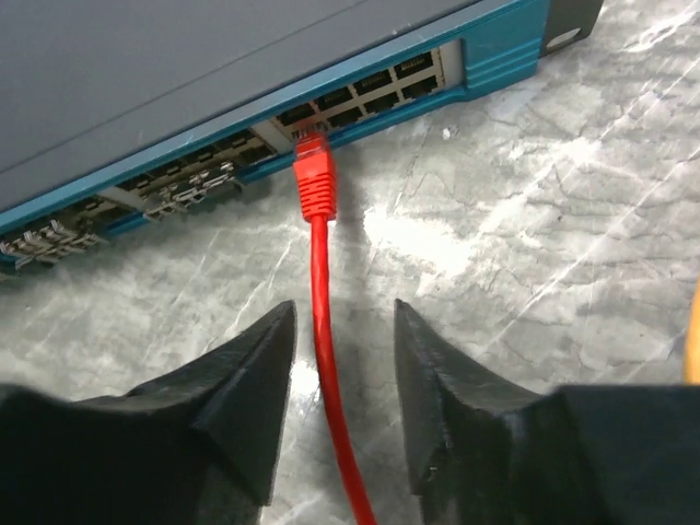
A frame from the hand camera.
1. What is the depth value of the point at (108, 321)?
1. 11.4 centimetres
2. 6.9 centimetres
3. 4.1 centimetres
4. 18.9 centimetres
4. 18.9 centimetres
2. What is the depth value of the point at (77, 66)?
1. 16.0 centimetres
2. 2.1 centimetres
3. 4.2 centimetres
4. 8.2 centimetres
1. 16.0 centimetres
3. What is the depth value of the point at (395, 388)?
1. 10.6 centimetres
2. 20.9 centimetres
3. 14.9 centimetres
3. 14.9 centimetres
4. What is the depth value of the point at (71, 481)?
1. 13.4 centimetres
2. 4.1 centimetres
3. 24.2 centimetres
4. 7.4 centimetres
2. 4.1 centimetres
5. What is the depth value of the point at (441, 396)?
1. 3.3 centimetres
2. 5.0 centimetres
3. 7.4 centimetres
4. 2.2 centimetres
3. 7.4 centimetres
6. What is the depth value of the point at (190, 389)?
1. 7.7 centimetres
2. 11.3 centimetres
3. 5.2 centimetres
1. 7.7 centimetres
